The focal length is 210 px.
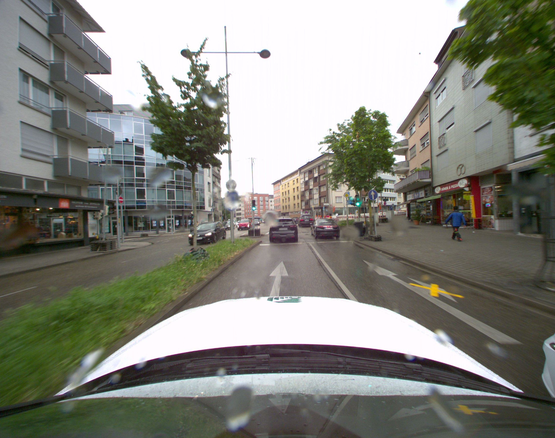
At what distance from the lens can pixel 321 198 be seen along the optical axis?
56.5 m

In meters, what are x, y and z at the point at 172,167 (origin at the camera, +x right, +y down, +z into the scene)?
(-3.24, -1.49, 6.17)

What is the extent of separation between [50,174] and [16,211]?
4113 mm

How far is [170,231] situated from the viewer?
28.9 metres

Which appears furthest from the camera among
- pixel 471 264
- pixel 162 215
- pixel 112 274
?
pixel 162 215

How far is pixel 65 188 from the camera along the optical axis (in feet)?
43.5

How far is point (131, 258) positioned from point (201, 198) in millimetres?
26996

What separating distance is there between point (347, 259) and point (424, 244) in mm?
4623

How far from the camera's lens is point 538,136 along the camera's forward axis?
391cm

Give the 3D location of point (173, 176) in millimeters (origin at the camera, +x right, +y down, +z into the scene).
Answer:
(-18557, -6973, 35711)

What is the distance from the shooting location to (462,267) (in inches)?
224

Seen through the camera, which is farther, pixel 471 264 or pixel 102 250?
pixel 102 250

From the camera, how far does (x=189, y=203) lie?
33.2 meters

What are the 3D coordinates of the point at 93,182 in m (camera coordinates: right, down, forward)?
(-13.72, -2.54, 15.12)

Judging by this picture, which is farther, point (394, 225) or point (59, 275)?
point (394, 225)

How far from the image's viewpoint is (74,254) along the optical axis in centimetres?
1167

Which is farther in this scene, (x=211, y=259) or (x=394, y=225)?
(x=394, y=225)

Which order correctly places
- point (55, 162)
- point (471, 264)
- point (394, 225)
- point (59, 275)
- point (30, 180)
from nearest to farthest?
point (471, 264) → point (59, 275) → point (30, 180) → point (55, 162) → point (394, 225)

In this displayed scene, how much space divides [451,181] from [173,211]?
1348 inches

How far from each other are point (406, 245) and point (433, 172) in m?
14.1

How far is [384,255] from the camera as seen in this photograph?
8410 millimetres

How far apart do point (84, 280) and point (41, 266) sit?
17.2ft

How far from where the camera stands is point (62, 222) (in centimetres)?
2657
